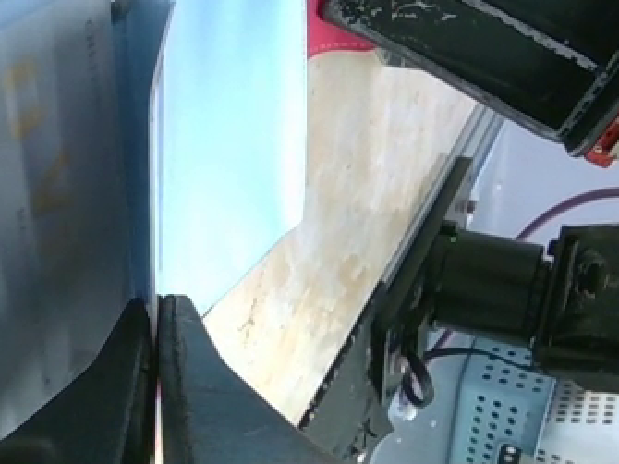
Point (x=17, y=0) vs point (x=327, y=128), which is nearer the lens?
point (x=17, y=0)
I want to know how far point (x=200, y=170) is from the camera. (in cm)
18 centimeters
Point (x=466, y=304) or point (x=355, y=180), which one's closer?
point (x=355, y=180)
What depth would a depth sensor at the camera report for point (x=350, y=252) (cm)?
36 centimeters
Find the distance between point (x=350, y=252) and point (x=200, y=170). (in cm)
19 centimeters
Where along the depth axis is point (x=431, y=213), counting from the camera (cm)?
51 centimeters
Could you work out the distance between point (x=466, y=304) and point (x=327, y=128) (cm)?
22 centimeters
